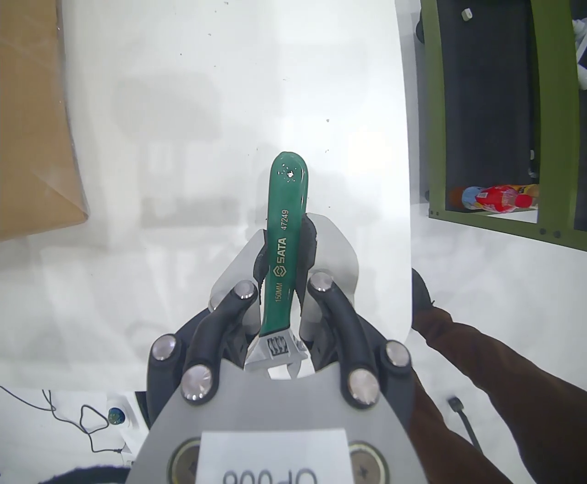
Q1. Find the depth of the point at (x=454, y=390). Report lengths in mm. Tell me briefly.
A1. I'd say 878 millimeters.

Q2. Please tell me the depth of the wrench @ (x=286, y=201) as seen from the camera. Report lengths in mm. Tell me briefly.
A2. 123 millimeters, roughly.

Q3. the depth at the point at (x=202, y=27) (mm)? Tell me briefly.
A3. Approximately 142 millimeters.

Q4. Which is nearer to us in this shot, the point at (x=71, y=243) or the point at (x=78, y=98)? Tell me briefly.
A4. It looks like the point at (x=78, y=98) is nearer.

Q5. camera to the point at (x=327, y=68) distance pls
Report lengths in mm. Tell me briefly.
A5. I'd say 145 millimeters.

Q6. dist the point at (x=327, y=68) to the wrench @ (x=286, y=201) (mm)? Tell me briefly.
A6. The distance is about 101 millimeters.

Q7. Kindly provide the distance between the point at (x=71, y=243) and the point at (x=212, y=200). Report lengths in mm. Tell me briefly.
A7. About 127 millimeters.

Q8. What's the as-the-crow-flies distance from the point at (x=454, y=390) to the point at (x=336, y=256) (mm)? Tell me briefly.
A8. It comes to 1261 millimeters.

